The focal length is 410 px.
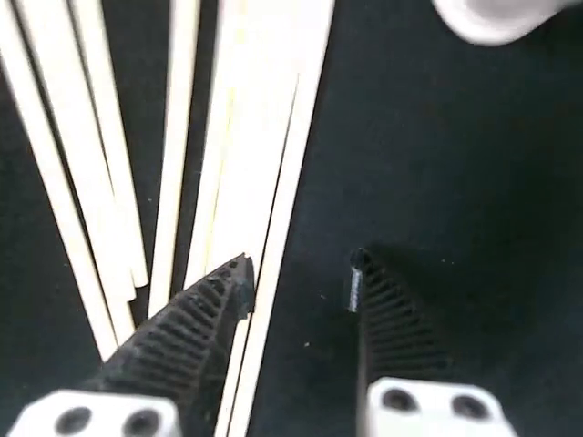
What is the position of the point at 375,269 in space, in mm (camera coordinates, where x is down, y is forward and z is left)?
(16, 118, -26)

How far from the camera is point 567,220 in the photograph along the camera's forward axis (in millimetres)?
138

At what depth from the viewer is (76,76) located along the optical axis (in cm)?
11.8

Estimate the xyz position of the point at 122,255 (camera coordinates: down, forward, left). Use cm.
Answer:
(1.3, 13.0, 5.1)

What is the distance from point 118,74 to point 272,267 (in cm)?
7.4

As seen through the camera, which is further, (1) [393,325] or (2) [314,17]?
(2) [314,17]

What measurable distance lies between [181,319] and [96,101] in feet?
0.224

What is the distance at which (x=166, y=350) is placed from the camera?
0.090 metres

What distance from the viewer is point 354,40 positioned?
12.1cm

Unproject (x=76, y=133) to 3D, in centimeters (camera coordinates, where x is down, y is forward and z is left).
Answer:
(-2.3, 12.1, 6.1)

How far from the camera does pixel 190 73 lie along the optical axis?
0.392 feet

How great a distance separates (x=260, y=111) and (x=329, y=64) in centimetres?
2.5

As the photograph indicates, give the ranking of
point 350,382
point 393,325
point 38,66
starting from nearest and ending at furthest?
1. point 393,325
2. point 38,66
3. point 350,382

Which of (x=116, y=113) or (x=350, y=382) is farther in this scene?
(x=350, y=382)

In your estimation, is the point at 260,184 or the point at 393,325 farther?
the point at 260,184

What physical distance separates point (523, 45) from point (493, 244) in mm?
62

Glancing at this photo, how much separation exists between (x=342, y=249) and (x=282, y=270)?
2.1 centimetres

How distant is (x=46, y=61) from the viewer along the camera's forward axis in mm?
116

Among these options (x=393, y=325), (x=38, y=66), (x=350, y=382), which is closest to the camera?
(x=393, y=325)

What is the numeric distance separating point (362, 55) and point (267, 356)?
10.3 centimetres

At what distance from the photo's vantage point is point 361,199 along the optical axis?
13.2cm

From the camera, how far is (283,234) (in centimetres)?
13.3

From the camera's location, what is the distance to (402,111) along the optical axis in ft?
0.415
